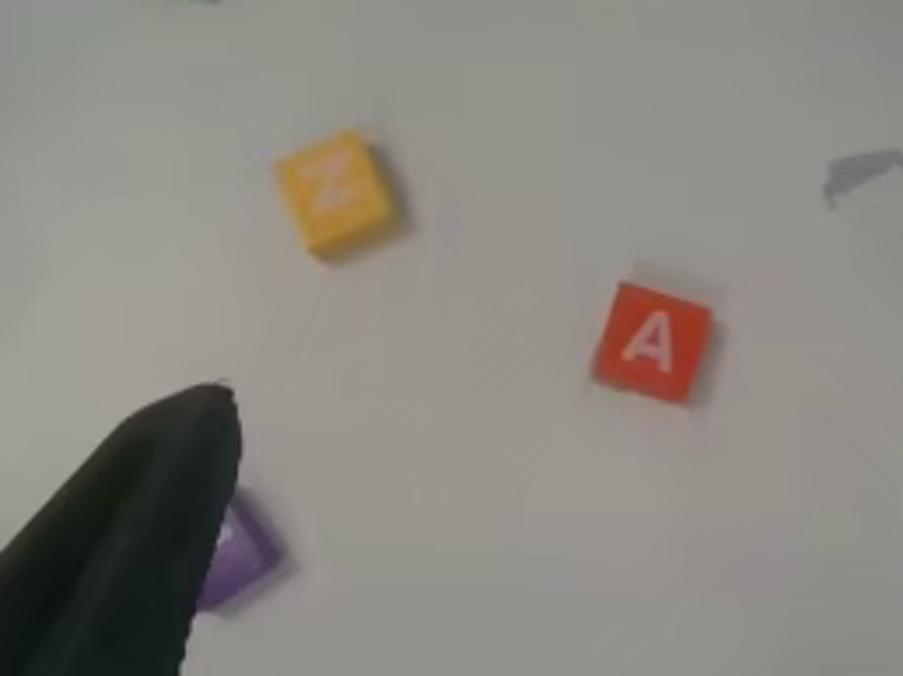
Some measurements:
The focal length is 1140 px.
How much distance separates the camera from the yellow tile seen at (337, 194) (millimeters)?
347 millimeters
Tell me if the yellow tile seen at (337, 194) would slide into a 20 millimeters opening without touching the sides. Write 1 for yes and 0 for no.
0
